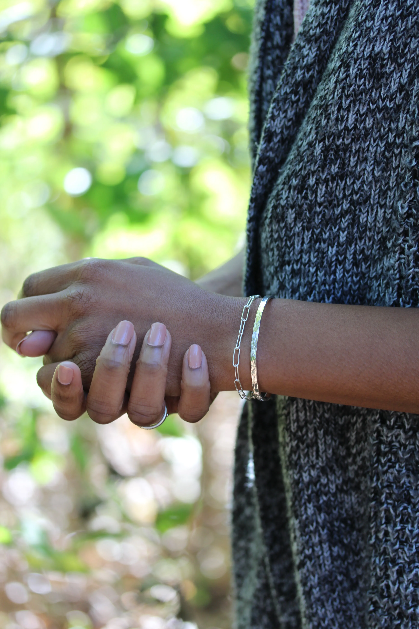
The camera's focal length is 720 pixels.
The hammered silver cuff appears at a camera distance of 38.8 cm.
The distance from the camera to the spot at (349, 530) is 43.5 cm.
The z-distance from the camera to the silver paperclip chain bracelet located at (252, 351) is 38.8 cm.
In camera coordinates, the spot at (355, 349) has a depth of 37.4 cm.
